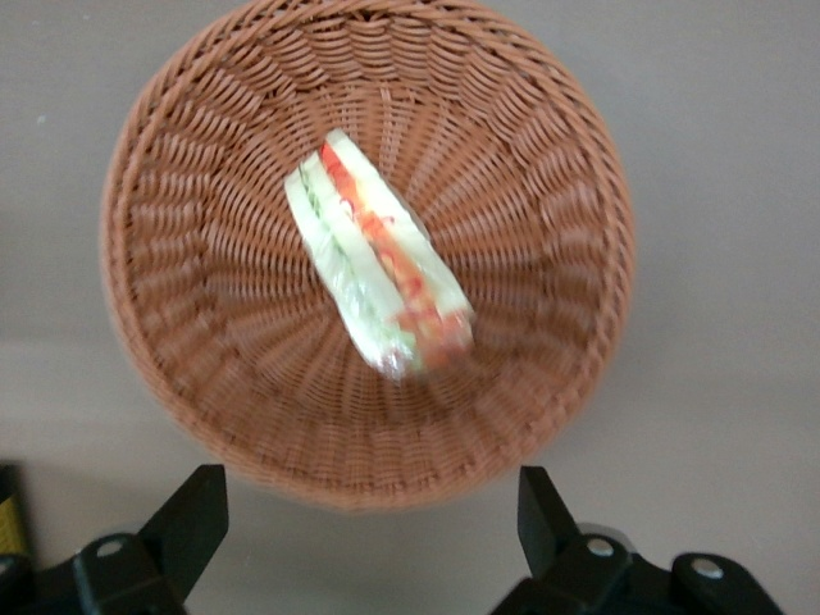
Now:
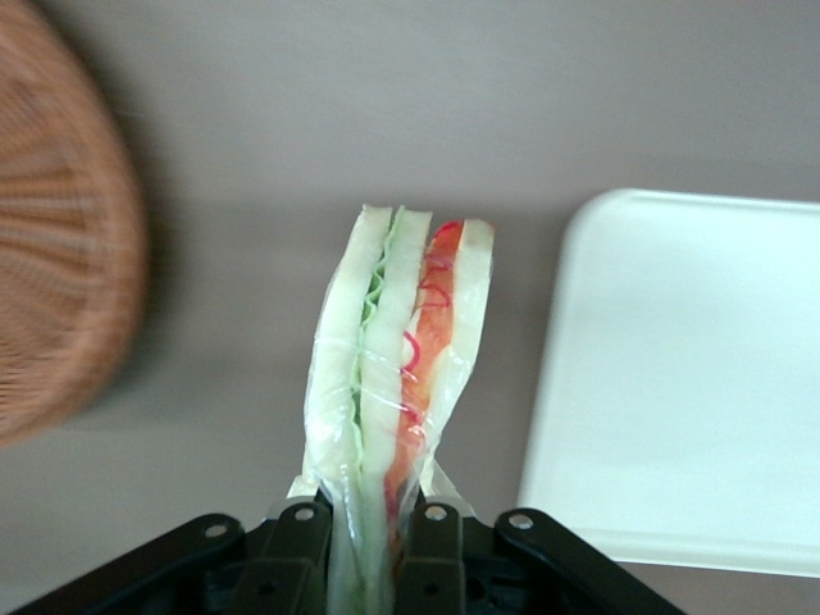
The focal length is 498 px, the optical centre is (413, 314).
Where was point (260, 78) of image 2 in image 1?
[705, 136]
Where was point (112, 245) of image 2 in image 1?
[626, 293]
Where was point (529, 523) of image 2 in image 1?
on the gripper
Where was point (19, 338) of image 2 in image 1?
[439, 391]
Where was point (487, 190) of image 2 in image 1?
out of view
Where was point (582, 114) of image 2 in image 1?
out of view
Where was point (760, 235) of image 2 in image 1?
out of view
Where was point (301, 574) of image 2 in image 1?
on the gripper
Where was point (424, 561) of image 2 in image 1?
on the gripper
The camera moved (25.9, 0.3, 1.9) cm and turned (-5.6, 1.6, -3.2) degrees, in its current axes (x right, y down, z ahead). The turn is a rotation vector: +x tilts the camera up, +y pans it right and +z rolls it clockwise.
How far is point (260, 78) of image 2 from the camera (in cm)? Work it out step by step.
Match in image 1: (705, 136)
Lens distortion: small
Without the rotation = (705, 136) rotated by (5.6, -1.6, 3.2) degrees = (709, 99)
Disparity in x = 709 - 260 = 449 px
Pixels from centre = 709 - 413 = 296 px
Depth = (focal length × move right - pixels from centre × move ahead) / disparity = (498 × 25.9 - 296 × 1.9) / 449 = (12898.2 - 562.4) / 449 = 12335.8 / 449 = 27.5 cm
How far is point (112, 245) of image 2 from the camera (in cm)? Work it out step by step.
Match in image 1: (626, 293)
Lens distortion: small
Without the rotation = (626, 293) rotated by (5.6, -1.6, 3.2) degrees = (613, 256)
Disparity in x = 613 - 112 = 501 px
Pixels from centre = 613 - 413 = 200 px
Depth = (focal length × move right - pixels from centre × move ahead) / disparity = (498 × 25.9 - 200 × 1.9) / 501 = (12898.2 - 380) / 501 = 12518.2 / 501 = 25.0 cm
